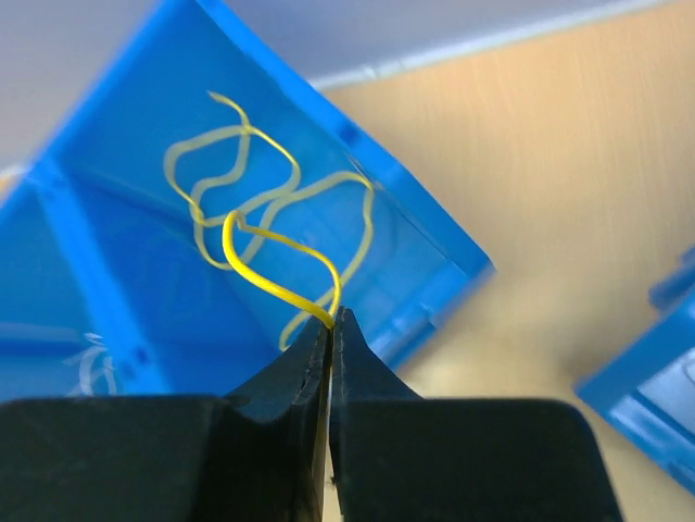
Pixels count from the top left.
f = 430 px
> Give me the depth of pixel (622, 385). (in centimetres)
15.3 centimetres
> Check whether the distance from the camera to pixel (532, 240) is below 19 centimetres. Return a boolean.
false
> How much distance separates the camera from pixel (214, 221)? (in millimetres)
334 millimetres
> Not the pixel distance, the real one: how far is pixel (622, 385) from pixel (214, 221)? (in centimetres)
28.4 centimetres
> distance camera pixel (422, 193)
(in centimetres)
17.2 centimetres
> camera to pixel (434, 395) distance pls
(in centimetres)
24.9 centimetres
